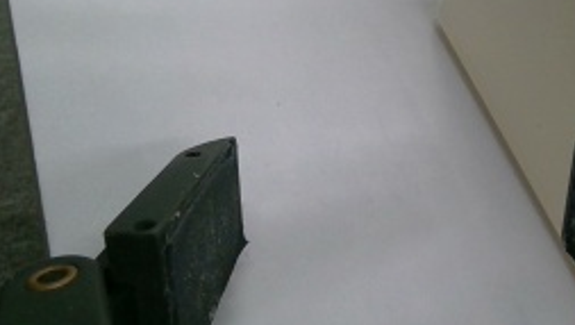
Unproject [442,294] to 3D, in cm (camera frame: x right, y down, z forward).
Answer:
(4.2, 3.6, 12.9)

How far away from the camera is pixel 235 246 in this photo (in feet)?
0.31

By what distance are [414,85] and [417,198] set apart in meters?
0.04

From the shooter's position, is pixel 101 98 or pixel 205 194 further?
pixel 101 98

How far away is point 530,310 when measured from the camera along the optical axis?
13.5cm

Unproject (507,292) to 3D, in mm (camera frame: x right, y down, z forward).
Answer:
(64, 38, 135)

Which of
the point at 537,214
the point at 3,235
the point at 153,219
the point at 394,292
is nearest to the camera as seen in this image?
the point at 153,219

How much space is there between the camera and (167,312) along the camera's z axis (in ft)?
0.22

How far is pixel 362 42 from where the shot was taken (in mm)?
167

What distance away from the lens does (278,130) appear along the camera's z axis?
13.9cm

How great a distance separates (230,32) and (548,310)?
12.6cm

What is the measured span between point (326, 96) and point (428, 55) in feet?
0.16

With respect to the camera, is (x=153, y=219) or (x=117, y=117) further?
(x=117, y=117)

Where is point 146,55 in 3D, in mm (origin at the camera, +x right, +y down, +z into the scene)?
(-37, -29, 138)

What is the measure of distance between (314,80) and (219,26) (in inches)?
1.28

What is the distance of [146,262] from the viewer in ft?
0.22

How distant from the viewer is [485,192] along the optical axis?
0.496ft

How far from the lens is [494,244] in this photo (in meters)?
0.14

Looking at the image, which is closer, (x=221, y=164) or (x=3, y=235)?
(x=221, y=164)

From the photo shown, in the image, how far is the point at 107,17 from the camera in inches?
5.53

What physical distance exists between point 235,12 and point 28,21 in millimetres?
55

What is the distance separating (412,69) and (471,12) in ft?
0.09

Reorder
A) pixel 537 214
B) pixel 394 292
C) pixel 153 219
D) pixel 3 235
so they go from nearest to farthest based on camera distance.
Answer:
1. pixel 153 219
2. pixel 394 292
3. pixel 537 214
4. pixel 3 235
